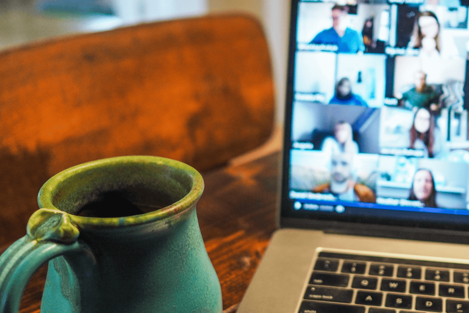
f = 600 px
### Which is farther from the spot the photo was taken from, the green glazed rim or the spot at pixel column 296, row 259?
The spot at pixel column 296, row 259.

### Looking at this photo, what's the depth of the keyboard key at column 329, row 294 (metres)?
0.370 m.

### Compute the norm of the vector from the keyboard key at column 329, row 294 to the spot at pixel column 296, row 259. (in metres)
0.048 m.

